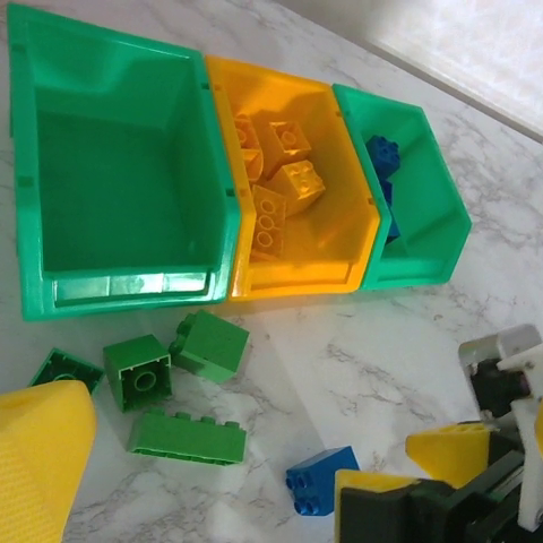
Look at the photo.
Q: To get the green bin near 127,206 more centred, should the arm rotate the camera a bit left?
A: yes
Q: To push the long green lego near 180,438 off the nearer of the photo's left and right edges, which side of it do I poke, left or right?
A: right
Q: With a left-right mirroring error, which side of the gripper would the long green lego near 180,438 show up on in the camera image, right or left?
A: right
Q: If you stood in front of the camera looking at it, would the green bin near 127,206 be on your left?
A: no
